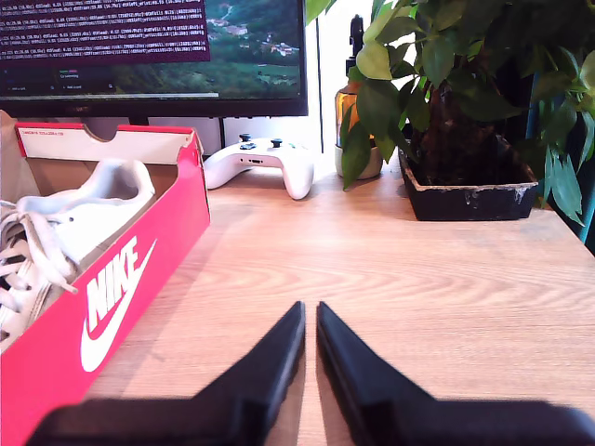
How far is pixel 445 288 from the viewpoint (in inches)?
13.66

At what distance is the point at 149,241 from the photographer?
0.348 m

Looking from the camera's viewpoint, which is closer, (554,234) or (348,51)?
(554,234)

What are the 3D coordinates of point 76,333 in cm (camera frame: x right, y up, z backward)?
(-14.1, -6.9, -26.5)

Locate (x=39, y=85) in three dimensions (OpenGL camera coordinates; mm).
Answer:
(-309, 163, -498)

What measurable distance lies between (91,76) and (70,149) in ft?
0.291

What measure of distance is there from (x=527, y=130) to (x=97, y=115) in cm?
50.5

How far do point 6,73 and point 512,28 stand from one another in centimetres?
55.7

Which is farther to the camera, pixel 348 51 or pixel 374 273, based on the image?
pixel 348 51

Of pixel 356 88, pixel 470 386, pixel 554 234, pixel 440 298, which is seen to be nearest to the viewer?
pixel 470 386

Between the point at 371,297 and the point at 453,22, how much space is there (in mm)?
254

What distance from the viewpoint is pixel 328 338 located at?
104 millimetres

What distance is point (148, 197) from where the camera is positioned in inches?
14.79

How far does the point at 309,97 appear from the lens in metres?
0.435

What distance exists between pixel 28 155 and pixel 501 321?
1.638 feet

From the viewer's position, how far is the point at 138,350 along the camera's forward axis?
31.2cm

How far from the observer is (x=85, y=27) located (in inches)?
17.90

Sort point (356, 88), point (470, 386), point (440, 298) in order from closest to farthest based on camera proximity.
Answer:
point (470, 386), point (440, 298), point (356, 88)

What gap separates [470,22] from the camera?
385 millimetres

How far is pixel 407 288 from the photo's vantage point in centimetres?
35.0

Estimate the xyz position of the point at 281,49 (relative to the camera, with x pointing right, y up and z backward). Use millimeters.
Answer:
(-21, 170, -415)

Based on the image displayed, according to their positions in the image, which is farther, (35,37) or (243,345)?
(35,37)

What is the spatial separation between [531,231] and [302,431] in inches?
11.80
